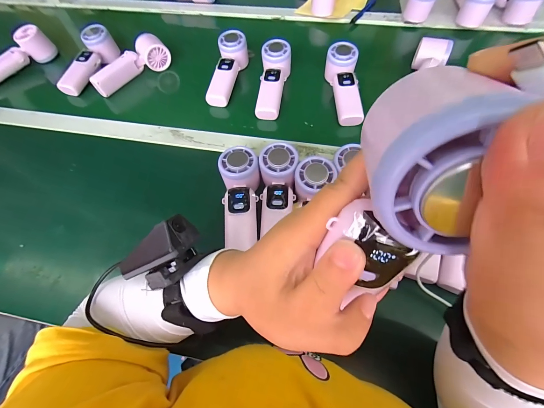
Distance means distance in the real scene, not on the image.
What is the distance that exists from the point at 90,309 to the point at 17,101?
0.654 m

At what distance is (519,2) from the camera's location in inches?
21.93

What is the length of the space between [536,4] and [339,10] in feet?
1.337

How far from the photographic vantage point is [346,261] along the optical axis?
0.117 metres

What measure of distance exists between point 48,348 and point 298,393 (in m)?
0.197

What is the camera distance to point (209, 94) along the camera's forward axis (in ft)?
1.601

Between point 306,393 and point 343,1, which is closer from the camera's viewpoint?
point 306,393

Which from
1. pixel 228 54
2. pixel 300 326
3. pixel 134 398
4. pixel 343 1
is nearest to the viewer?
pixel 300 326

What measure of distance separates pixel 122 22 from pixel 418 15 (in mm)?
884

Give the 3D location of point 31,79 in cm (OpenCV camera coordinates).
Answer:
(-56.0, -28.9, 60.4)

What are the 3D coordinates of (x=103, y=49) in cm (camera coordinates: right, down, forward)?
(-36.7, -33.8, 56.7)

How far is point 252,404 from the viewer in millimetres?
188

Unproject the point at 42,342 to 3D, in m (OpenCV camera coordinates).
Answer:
(-0.180, 0.109, 0.205)

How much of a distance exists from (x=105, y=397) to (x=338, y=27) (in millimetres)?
785

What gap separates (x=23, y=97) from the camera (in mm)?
608

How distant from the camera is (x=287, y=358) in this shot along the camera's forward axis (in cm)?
24.1

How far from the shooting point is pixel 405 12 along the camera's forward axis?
0.604 metres

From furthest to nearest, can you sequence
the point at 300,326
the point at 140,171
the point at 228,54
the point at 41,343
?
the point at 140,171 > the point at 228,54 > the point at 41,343 > the point at 300,326

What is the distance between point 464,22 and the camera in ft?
1.916

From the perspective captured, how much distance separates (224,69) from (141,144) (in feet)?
0.798

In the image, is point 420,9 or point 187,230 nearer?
point 187,230

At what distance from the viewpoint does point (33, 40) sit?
0.567m

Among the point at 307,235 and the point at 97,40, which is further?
the point at 97,40
